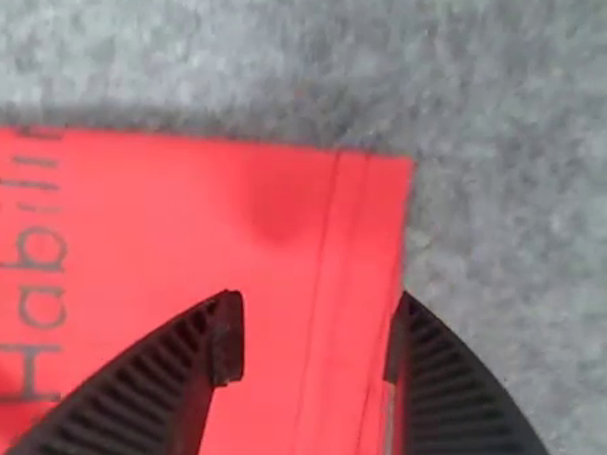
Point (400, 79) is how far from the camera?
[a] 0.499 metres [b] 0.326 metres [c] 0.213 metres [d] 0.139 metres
[d]
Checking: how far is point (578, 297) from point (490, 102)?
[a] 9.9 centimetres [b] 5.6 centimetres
[b]
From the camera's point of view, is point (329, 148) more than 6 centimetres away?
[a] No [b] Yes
[b]
